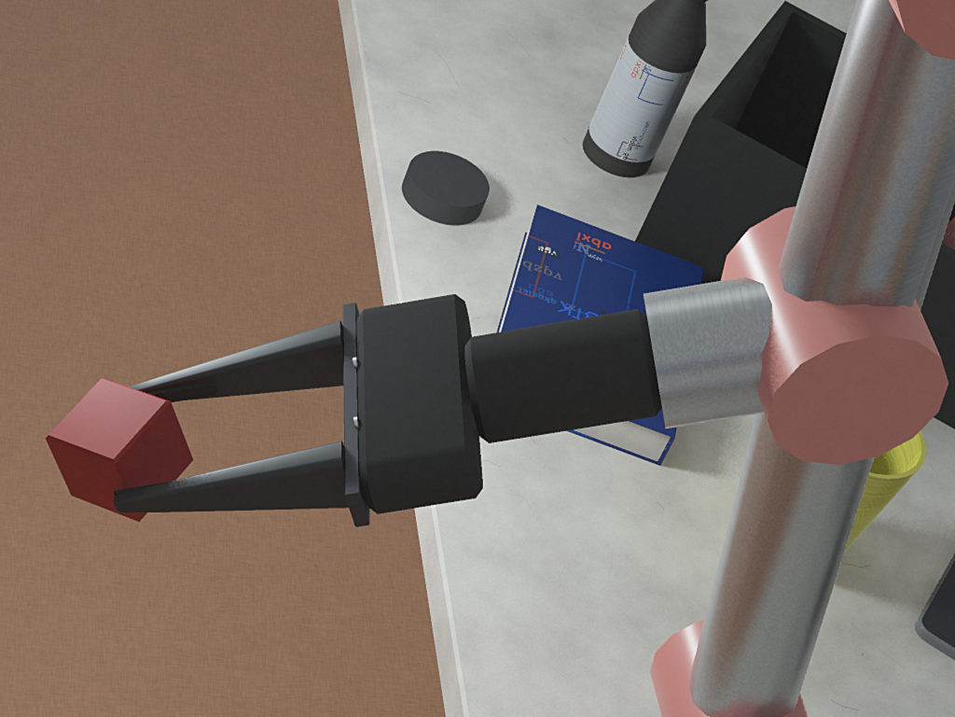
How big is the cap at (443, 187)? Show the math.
Physical size ≈ 5.7 cm
Endpoints: (406, 172), (484, 204)
Size in the image = sqrt((484 - 406)^2 + (204 - 172)^2) = 84 px
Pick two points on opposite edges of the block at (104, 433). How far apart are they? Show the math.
Physical size ≈ 4.5 cm
Endpoints: (74, 407), (159, 482)
Size in the image = sqrt((159 - 74)^2 + (482 - 407)^2) = 113 px
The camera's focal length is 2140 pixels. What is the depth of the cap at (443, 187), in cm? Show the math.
Distance from the camera = focal length * physical size / size in the image = 2140 * 5.7 / 84 = 145.2 cm
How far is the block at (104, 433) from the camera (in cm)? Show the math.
Distance from the camera = focal length * physical size / size in the image = 2140 * 4.5 / 113 = 85.2 cm
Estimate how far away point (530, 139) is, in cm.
156.2
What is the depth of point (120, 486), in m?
0.843
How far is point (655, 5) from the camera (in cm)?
149.4
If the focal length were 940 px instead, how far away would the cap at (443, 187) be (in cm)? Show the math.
Distance from the camera = focal length * physical size / size in the image = 940 * 5.7 / 84 = 63.8 cm
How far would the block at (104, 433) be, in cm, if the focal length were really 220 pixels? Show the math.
Distance from the camera = focal length * physical size / size in the image = 220 * 4.5 / 113 = 8.8 cm
